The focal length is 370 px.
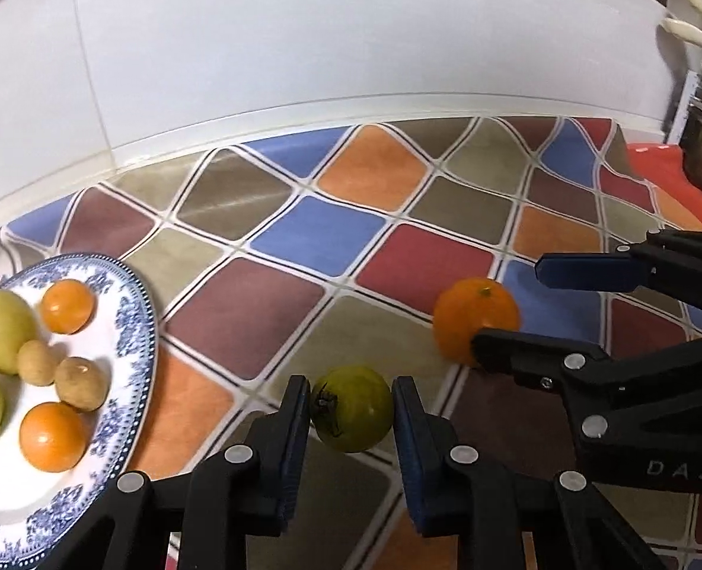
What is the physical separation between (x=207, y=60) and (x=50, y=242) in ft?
0.620

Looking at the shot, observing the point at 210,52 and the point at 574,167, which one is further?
the point at 574,167

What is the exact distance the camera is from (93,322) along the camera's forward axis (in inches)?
6.94

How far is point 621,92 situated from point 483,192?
307 mm

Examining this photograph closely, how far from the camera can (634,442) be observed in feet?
0.207

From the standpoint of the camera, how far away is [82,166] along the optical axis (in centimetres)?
22.6

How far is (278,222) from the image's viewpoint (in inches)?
9.72

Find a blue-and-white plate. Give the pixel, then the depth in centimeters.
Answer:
(129,306), 17.7 centimeters

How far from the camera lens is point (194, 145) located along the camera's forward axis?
24.4 centimetres

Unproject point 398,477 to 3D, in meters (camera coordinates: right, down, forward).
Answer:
(0.019, 0.075, 0.128)

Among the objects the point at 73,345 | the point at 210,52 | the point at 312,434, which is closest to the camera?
the point at 312,434

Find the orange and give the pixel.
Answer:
[473, 316]

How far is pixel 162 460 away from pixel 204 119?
0.776 ft

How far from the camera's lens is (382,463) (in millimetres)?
132

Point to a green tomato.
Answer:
(353,409)

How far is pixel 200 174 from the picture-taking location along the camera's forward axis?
0.240 m

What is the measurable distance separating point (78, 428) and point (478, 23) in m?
0.394

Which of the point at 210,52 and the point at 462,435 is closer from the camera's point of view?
the point at 462,435

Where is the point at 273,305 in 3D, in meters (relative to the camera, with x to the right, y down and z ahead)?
(-0.041, 0.011, 0.192)

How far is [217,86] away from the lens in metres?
0.230
